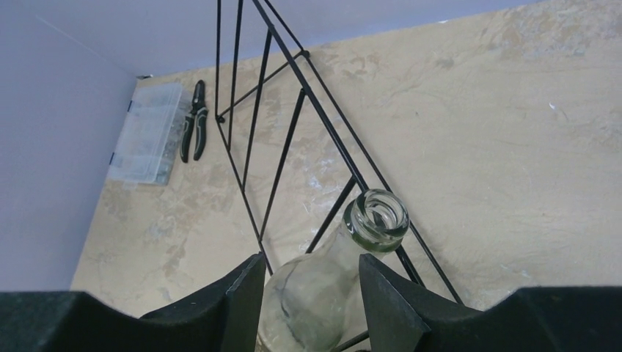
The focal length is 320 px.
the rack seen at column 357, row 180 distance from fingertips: 0.069 m
